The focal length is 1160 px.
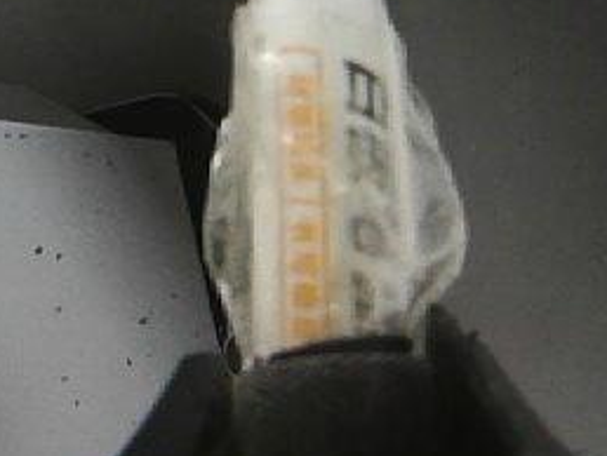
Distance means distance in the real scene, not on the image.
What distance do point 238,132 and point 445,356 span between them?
34 mm

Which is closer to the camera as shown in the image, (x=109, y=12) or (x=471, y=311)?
(x=471, y=311)

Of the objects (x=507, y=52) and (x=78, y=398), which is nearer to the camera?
(x=78, y=398)

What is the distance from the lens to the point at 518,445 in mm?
91

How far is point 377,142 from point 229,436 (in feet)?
0.128

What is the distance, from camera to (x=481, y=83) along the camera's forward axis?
1.144 metres

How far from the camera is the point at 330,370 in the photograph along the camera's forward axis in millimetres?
108

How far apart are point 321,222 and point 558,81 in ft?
3.464

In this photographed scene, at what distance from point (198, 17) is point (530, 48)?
0.342m

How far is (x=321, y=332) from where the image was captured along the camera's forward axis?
0.373 feet

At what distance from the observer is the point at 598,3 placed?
114.2 cm

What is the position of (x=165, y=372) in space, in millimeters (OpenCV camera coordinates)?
(-97, 102, 835)

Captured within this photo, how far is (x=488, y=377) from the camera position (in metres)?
0.105

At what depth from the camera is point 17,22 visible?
3.998 ft

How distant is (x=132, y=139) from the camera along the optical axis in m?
0.895

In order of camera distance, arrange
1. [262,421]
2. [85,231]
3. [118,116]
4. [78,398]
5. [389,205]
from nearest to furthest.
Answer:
[262,421]
[389,205]
[78,398]
[85,231]
[118,116]

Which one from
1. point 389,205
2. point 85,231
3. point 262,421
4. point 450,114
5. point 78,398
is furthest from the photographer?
point 450,114

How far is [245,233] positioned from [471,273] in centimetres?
100.6

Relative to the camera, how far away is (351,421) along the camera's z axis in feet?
0.332

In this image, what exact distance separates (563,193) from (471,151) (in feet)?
0.317

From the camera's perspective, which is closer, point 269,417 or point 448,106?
point 269,417

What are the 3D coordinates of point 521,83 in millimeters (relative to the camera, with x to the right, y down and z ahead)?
(216, -143, 1139)

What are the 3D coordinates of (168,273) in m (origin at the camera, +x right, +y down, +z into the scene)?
(-0.103, 0.034, 0.886)
